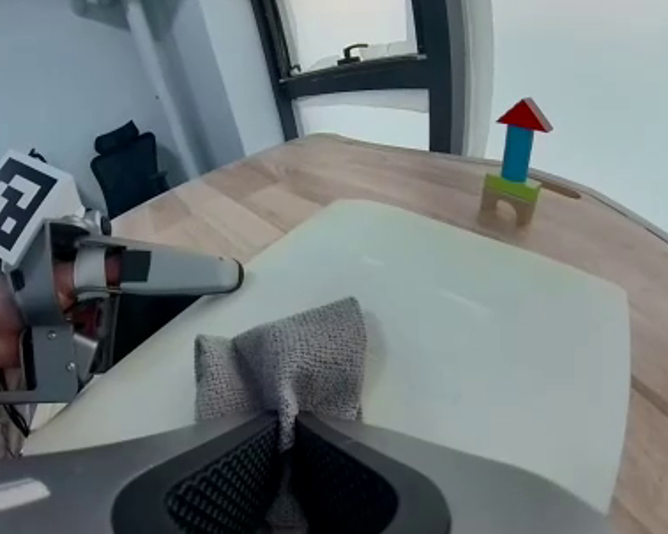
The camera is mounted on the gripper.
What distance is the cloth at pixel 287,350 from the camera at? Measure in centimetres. 10 cm
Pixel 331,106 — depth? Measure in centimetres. 109 cm
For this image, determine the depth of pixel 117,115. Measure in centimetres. 134 cm
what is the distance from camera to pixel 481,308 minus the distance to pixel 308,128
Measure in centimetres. -116 cm
